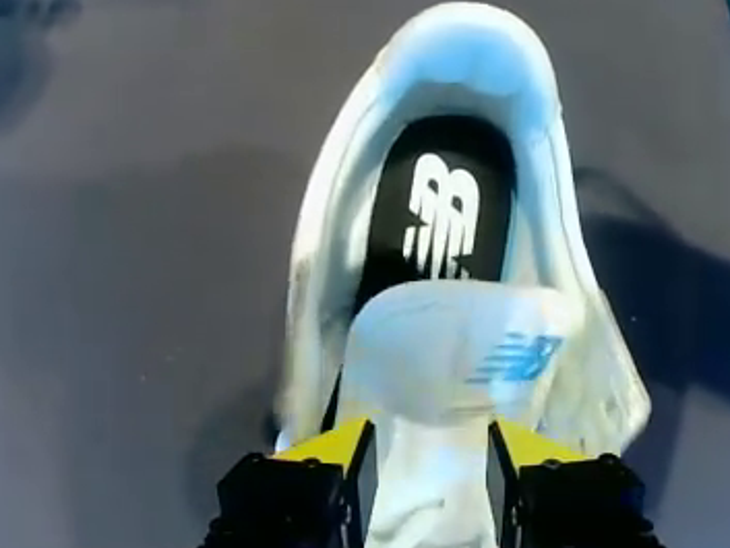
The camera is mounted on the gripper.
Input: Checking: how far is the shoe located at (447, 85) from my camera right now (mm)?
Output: Approx. 118 mm
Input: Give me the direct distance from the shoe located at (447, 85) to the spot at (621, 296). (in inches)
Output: Approx. 6.4 in
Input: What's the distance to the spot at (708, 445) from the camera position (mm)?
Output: Approx. 197 mm
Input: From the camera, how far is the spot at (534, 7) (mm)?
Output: Approx. 224 mm
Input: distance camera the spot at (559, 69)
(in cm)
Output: Approx. 22.0 cm
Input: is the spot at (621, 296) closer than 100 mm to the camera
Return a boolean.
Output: False
